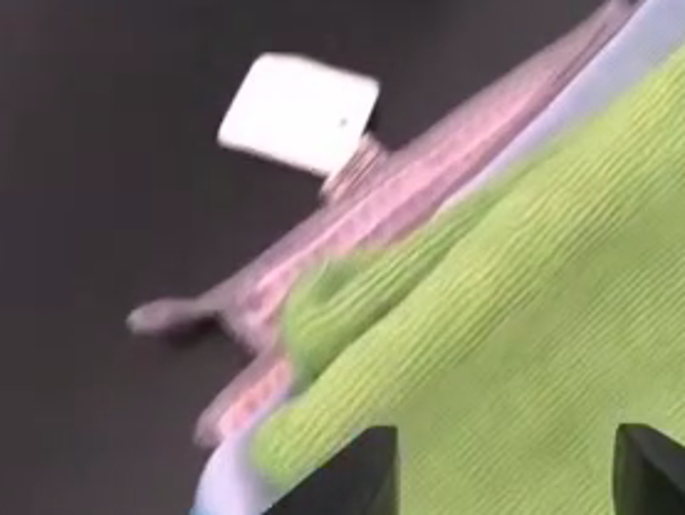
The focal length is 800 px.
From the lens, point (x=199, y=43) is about 31.2 cm away.
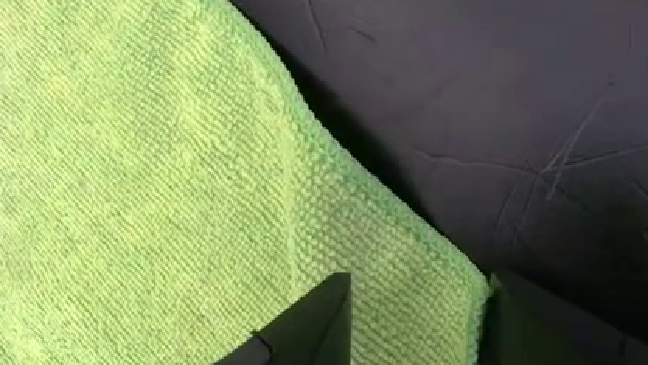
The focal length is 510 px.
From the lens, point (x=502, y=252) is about 11.4 cm away.
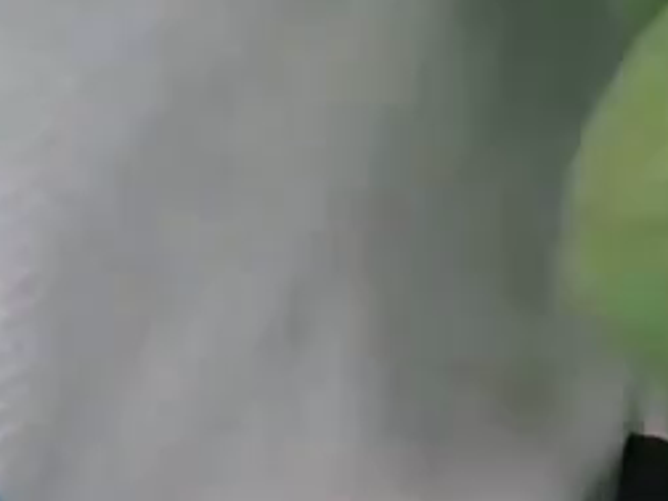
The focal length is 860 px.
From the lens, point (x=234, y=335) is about 8.2 cm away.
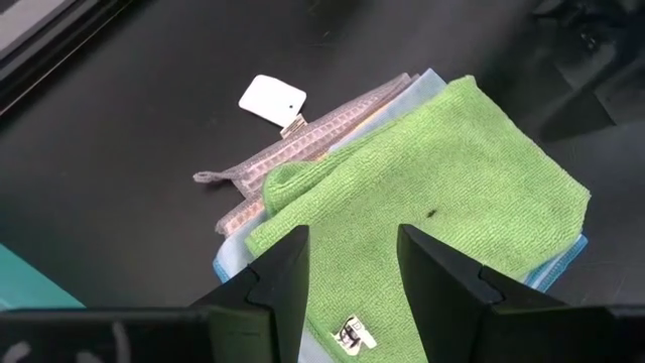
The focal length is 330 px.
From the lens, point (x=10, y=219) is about 23.5 cm away.
